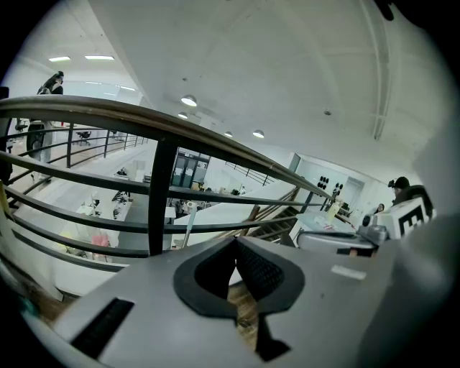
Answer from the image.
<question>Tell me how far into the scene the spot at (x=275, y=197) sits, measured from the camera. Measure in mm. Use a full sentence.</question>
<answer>The depth of the spot at (x=275, y=197) is 3490 millimeters.</answer>
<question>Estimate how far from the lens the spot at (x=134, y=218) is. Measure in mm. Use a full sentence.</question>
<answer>From the viewpoint of this photo, the spot at (x=134, y=218) is 3488 millimeters away.</answer>
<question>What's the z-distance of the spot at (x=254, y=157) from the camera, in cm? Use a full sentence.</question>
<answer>The camera is separated from the spot at (x=254, y=157) by 43.9 centimeters.</answer>
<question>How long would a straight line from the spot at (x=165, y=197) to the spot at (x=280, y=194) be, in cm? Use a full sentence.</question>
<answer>The vector from the spot at (x=165, y=197) to the spot at (x=280, y=194) has a length of 379.6 centimeters.</answer>
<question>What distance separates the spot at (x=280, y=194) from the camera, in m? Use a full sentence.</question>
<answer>Looking through the camera, the spot at (x=280, y=194) is about 3.595 meters away.</answer>
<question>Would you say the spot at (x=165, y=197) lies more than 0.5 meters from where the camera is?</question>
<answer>No.</answer>
